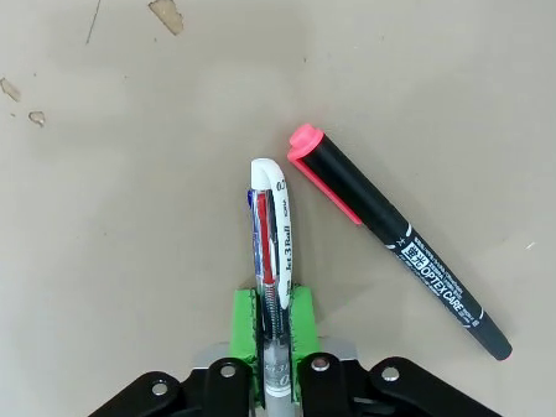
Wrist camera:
Q1. which is nearer, the spot at (227, 265) or the red cap at (306, 140)
A1. the red cap at (306, 140)

Q2. Let me know the depth of the silver-grey pen at (270, 233). Report lengths in m. No need to be exact.
A2. 0.14 m

Q3. How far is the spot at (533, 166) from me, looking through this camera in m? No need to be exact.
A3. 0.14 m

Q4. Give me the range from the camera to the spot at (30, 152). Report lengths in m. No need to be exact.
A4. 0.14 m

